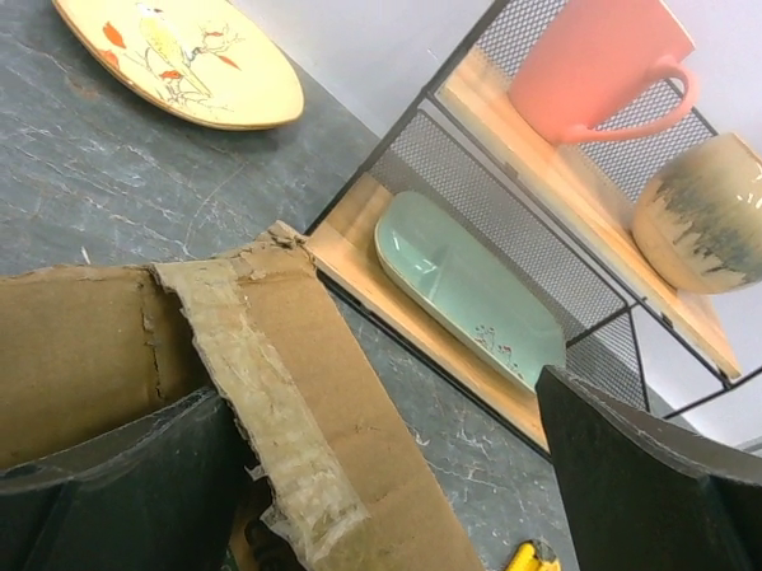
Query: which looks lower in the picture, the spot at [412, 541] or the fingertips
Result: the spot at [412, 541]
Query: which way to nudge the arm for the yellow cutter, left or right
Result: right
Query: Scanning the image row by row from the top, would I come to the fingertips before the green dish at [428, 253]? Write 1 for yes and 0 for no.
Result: 0
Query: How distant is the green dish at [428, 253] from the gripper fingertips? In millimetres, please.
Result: approx. 301 mm
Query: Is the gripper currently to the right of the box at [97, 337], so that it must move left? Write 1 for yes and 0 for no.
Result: 1
